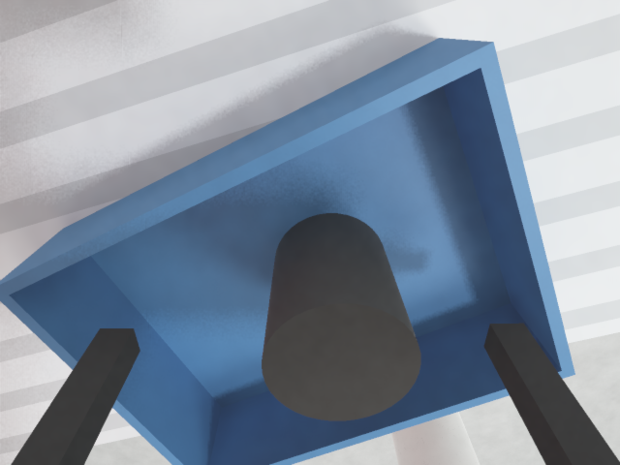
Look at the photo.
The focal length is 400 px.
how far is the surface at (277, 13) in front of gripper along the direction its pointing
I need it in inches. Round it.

Roughly 2 in.

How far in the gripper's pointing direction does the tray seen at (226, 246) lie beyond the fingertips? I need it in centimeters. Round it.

Roughly 4 cm.

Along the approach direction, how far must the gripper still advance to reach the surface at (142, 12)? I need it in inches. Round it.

Roughly 2 in.

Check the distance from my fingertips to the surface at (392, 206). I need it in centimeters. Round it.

Roughly 6 cm.

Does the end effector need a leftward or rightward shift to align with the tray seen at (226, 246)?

Left.

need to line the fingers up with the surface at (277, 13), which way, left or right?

Left.

